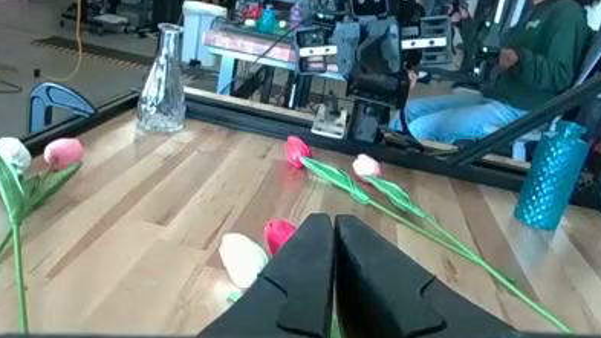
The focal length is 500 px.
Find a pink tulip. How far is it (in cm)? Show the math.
Position in the image: (64, 150)
Edge pixels: (45, 161), (80, 143)
Span in the image = √((80 - 45)² + (161 - 143)²) = 39 px
Physical span ≈ 4.0 cm
Distance = focal length · physical span / span in the image = 500 · 4.0 / 39 = 51.3 cm
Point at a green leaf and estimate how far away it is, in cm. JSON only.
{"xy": [6, 179], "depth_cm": 42.0}
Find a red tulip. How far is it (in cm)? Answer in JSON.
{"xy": [295, 149], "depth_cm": 67.2}
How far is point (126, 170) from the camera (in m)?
0.56
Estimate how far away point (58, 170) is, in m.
0.52
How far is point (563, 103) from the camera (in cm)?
69.3
